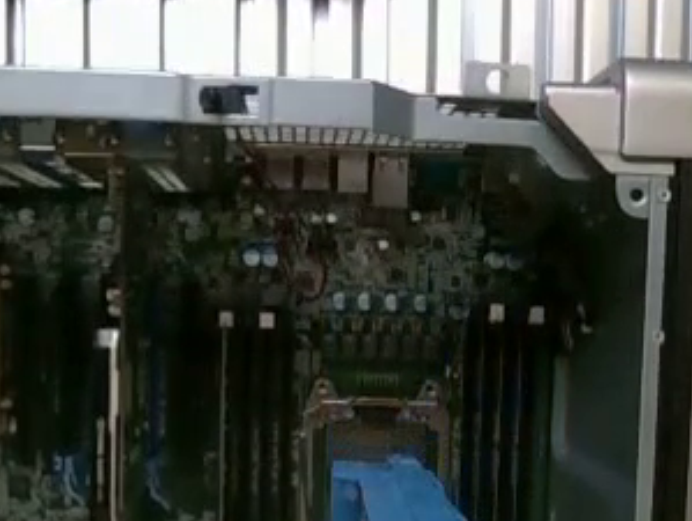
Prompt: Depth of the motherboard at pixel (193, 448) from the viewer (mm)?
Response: 464 millimeters

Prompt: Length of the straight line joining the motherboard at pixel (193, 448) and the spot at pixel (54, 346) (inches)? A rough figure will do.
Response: 3 inches

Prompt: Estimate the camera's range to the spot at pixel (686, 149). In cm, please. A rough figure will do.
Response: 33 centimeters

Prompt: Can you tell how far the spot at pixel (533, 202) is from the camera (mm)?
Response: 460 millimeters

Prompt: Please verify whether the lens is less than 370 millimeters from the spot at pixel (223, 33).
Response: no

